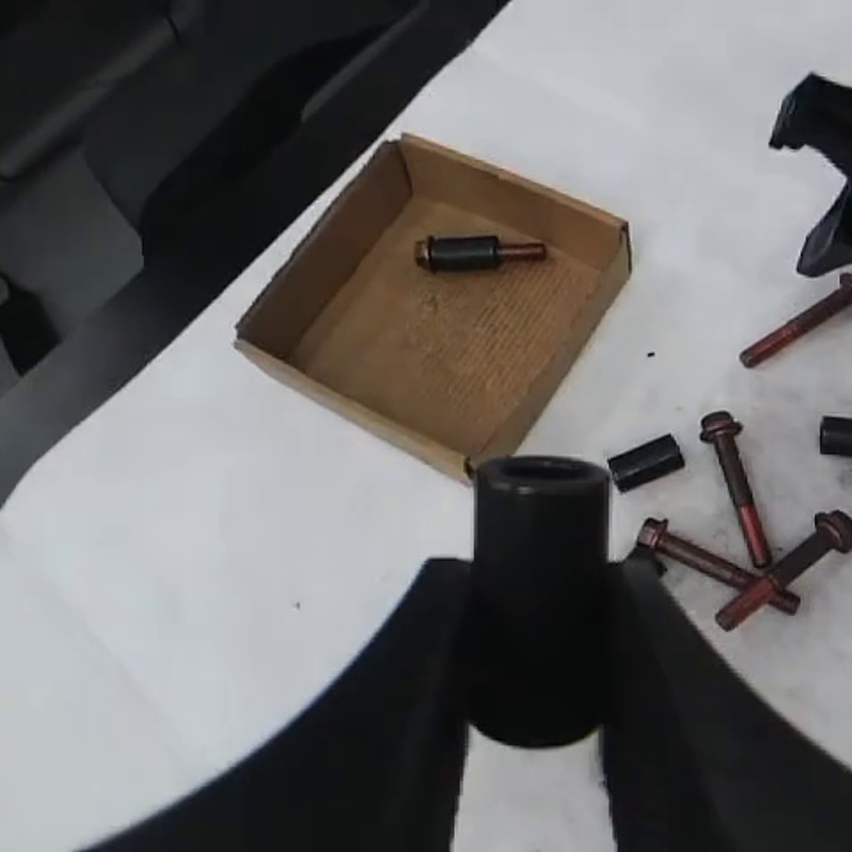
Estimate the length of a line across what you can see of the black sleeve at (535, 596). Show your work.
Actual size: about 3.6 cm
Endpoints: (530, 748), (540, 457)
Size in pixels = sqrt((540 - 530)^2 + (748 - 457)^2) = 291 px
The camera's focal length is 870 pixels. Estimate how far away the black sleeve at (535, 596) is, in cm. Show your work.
Distance = focal length * actual size / size in pixels = 870 * 3.6 / 291 = 10.8 cm
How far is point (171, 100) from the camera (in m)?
1.07
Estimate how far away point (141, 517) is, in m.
0.48
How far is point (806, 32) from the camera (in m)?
0.52
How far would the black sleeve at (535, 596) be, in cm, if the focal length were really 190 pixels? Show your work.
Distance = focal length * actual size / size in pixels = 190 * 3.6 / 291 = 2.4 cm
